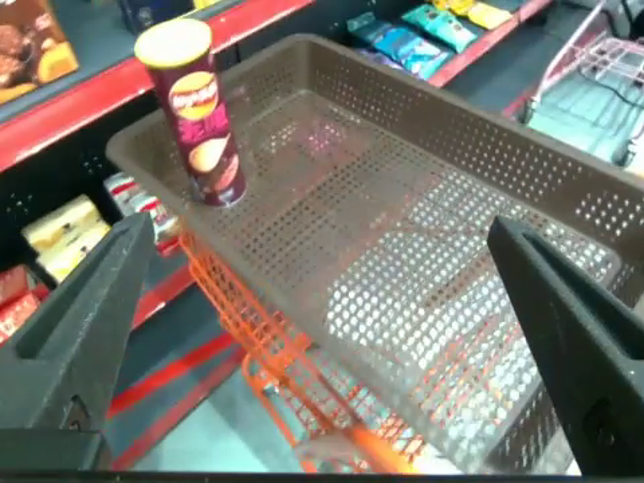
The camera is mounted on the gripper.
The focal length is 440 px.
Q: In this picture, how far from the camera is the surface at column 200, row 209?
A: 56.9 cm
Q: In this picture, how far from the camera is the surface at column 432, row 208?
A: 59.2 cm
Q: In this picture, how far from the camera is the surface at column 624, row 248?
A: 52.7 cm
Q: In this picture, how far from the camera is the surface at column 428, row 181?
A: 61.7 cm
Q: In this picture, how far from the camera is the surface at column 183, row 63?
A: 39.9 cm
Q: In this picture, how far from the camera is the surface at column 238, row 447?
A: 104.8 cm
